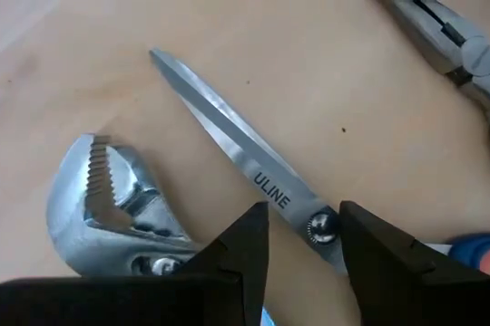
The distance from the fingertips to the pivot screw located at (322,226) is 7 mm.
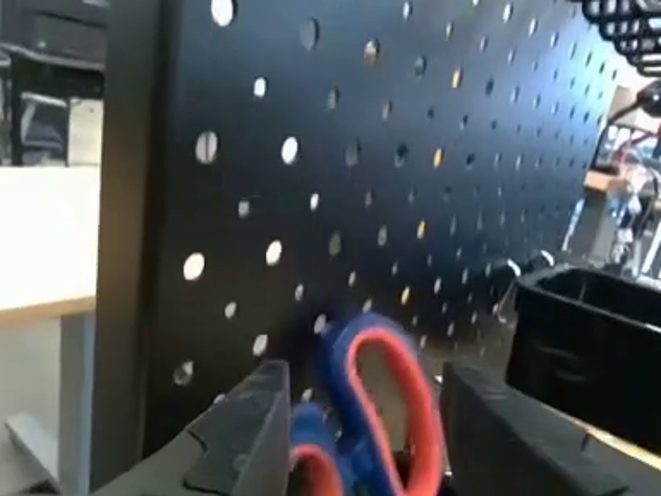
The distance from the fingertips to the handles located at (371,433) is 60 mm.
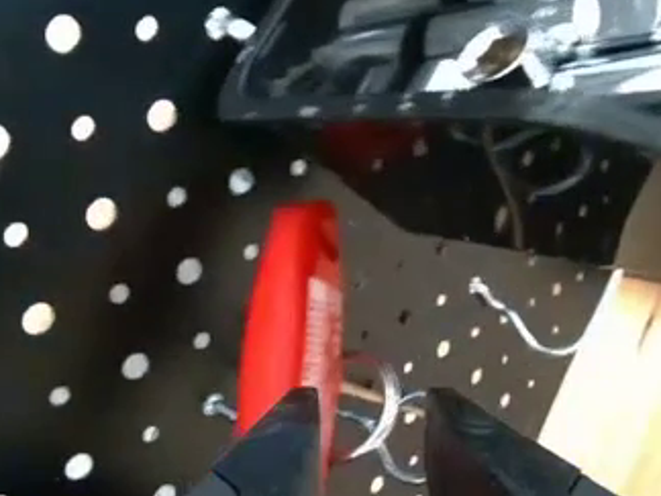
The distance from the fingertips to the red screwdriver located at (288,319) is 29 mm.
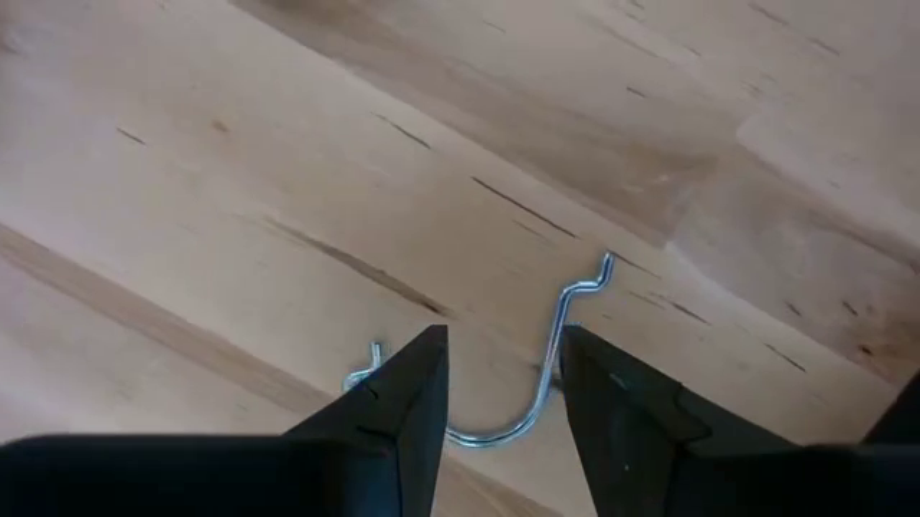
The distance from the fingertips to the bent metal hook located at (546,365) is 38 mm.
